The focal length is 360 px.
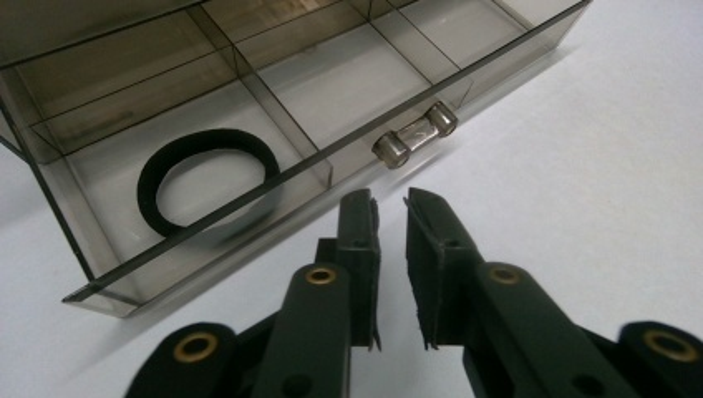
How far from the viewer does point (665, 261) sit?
0.455 ft

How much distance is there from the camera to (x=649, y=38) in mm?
203

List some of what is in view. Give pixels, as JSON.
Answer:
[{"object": "black hair tie", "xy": [206, 181]}, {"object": "smoky clear drawer", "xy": [249, 194]}]

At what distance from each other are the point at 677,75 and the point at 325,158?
0.670 ft

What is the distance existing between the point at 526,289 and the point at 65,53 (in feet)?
0.462

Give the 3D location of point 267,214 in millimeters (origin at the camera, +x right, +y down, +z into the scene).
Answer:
(-28, 5, 119)

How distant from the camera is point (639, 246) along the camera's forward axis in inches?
5.53

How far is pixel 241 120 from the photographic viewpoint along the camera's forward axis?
5.85 inches

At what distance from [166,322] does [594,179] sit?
0.174 metres

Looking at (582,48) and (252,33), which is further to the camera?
(582,48)

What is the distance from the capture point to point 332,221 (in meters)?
0.133

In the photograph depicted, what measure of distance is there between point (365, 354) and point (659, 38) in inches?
9.38

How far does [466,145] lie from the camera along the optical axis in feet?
0.509

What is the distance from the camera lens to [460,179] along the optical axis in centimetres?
14.7

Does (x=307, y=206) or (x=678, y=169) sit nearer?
(x=307, y=206)

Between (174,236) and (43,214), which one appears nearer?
(174,236)

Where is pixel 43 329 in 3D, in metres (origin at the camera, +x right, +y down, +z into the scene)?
(-0.093, 0.039, 0.108)

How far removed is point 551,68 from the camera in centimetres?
18.3
